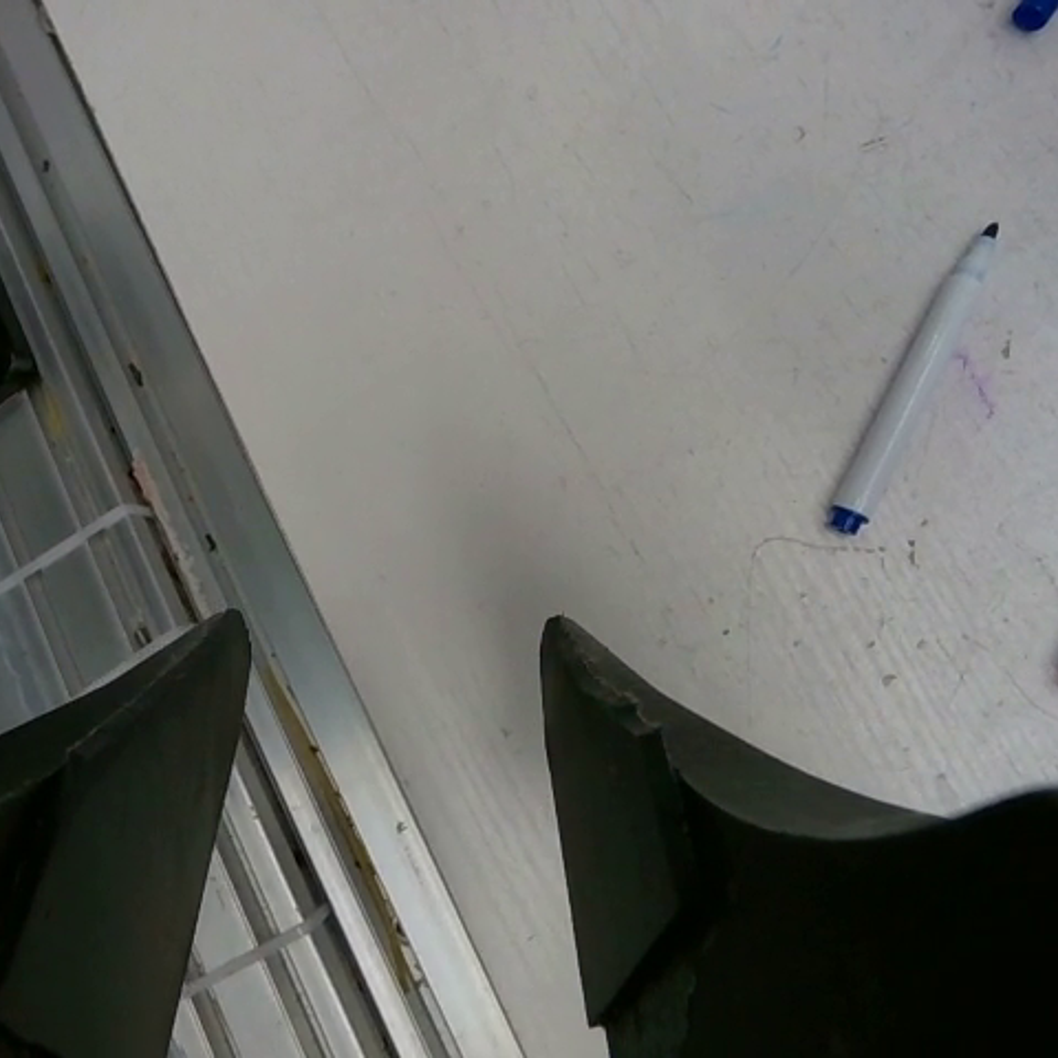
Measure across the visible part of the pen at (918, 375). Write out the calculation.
Physical span: about 8.8 cm
Opposite edges: (841, 531), (995, 223)
Span in the image = sqrt((995 - 841)^2 + (531 - 223)^2) = 344 px
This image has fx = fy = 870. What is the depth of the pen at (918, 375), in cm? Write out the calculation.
Depth = focal length * physical span / span in the image = 870 * 8.8 / 344 = 22.3 cm
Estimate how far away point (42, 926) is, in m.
0.07
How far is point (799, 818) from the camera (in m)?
0.07
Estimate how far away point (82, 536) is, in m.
0.30
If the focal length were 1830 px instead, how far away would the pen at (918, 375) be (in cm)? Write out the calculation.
Depth = focal length * physical span / span in the image = 1830 * 8.8 / 344 = 46.8 cm
